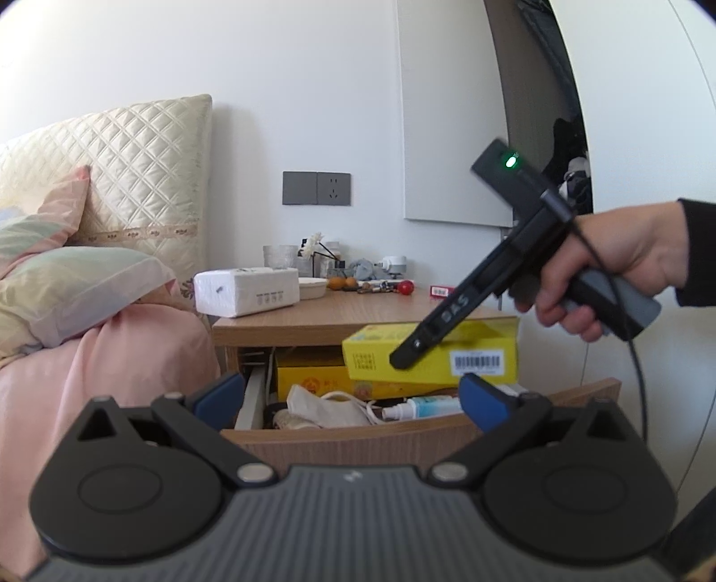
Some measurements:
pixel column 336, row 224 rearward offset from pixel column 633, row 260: 65.6 centimeters
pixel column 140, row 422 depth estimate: 7.6 centimeters
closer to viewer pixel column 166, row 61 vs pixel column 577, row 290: pixel column 577, row 290
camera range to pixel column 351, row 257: 84.3 centimeters
